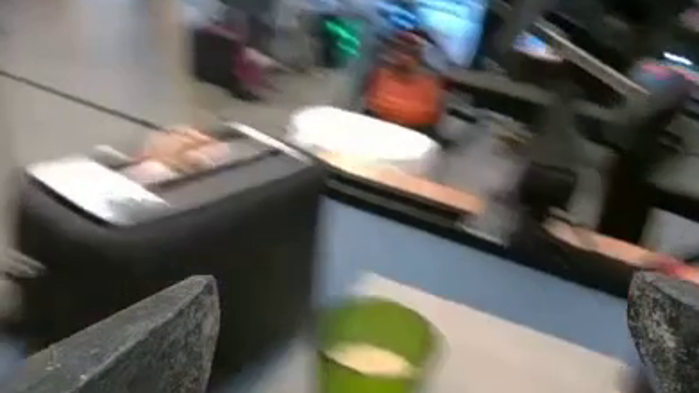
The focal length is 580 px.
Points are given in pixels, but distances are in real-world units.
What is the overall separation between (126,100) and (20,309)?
3.331 metres

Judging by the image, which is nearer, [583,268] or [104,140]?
[583,268]

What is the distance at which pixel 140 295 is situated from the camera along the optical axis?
0.386 m

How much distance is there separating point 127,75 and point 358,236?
3601 millimetres

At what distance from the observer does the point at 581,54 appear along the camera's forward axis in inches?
17.13

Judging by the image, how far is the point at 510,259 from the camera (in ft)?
2.595

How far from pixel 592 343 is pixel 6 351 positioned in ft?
1.915

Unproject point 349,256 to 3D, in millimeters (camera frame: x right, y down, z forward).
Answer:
(1, 76, 739)

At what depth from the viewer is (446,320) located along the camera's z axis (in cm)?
64.1

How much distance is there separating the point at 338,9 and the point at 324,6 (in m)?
0.109

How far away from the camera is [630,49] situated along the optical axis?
1.423ft

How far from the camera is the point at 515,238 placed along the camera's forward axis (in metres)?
0.788

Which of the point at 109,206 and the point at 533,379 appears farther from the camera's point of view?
the point at 533,379

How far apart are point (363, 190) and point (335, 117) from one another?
45.27 inches

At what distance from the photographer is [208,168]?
468 millimetres

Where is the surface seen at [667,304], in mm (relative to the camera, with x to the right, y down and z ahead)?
(53, 18, 93)

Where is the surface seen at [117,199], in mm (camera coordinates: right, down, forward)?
(-158, 2, 402)

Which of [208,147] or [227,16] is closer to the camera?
[208,147]

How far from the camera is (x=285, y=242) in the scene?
49.0 centimetres

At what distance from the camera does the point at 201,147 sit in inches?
19.99

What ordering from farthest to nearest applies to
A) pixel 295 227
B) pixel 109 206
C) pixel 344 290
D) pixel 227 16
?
pixel 227 16
pixel 344 290
pixel 295 227
pixel 109 206

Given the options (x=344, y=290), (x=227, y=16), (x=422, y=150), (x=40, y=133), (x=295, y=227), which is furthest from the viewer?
(x=227, y=16)

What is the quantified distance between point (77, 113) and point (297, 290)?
3.122 meters
